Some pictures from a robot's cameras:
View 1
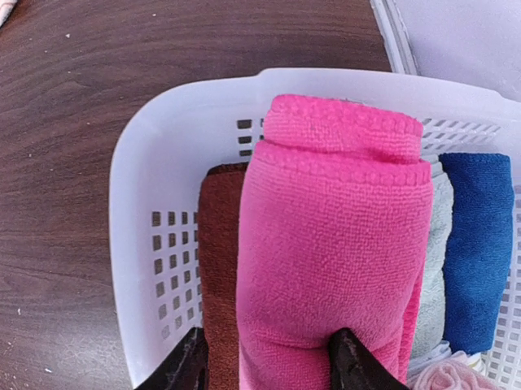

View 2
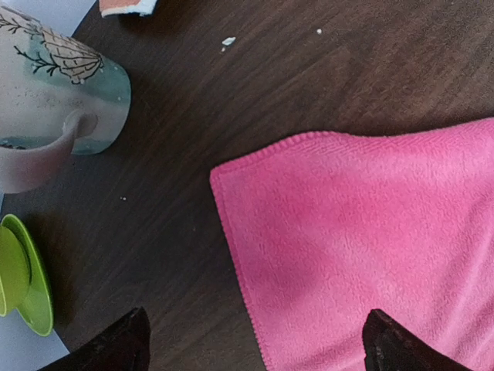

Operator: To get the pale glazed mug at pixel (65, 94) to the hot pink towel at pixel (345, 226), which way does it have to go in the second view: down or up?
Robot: down
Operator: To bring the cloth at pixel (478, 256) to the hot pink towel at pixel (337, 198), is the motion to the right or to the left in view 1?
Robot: left
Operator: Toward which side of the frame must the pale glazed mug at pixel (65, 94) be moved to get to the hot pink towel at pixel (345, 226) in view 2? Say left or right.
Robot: right
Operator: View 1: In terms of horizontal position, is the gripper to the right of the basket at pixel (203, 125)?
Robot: Yes
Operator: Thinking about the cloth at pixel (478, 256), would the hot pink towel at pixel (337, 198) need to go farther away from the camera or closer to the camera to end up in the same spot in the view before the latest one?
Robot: farther
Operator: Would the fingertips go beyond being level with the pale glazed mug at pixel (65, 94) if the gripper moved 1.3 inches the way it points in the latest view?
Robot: No
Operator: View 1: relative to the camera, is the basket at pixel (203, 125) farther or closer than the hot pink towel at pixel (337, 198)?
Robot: farther
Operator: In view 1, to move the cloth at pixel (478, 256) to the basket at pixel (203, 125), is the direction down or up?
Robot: up
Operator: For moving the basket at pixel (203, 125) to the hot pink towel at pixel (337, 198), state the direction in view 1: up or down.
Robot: down
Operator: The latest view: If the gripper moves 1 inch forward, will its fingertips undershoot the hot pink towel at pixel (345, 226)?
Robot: Yes
